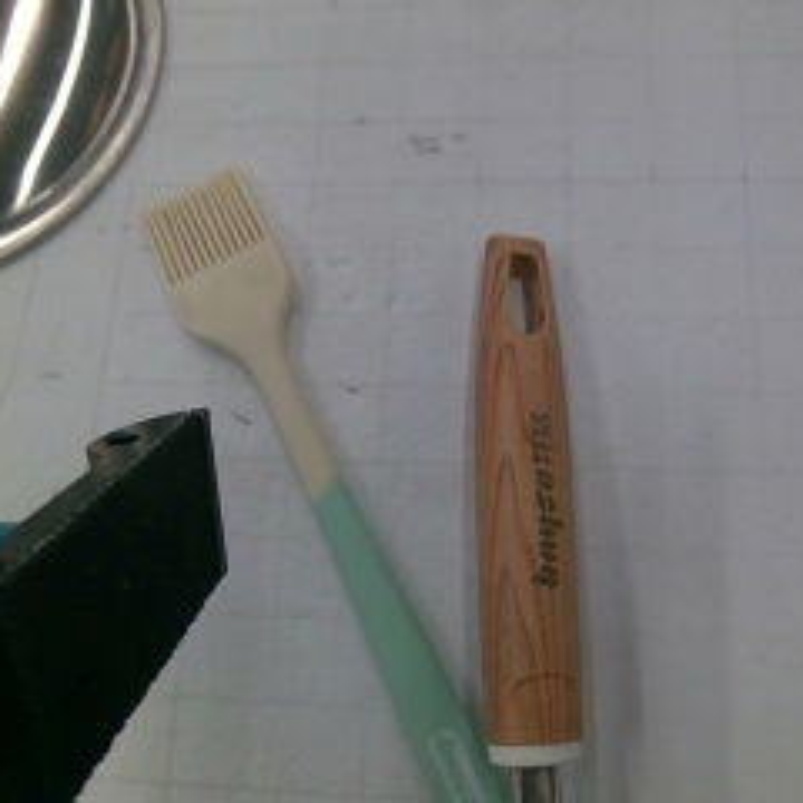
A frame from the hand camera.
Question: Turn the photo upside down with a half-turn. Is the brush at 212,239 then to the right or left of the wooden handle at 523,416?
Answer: Right.

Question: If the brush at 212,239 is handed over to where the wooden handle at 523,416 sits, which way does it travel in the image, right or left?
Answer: Right.

